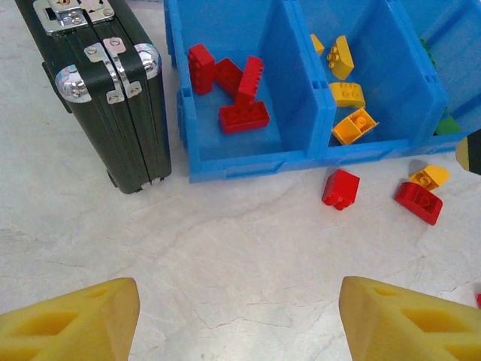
<question>Which sideways direction should the gripper take to stay clear of the blue bin seen at (248, 164)?</question>
<answer>left</answer>
<question>Going sideways, which direction moves the gripper away from the black case seen at (113, 98): right or left?</question>
<answer>right</answer>
<question>Is the blue bin seen at (248, 164) farther from the camera or closer to it than the black case seen at (113, 98)?</question>
<answer>farther</answer>
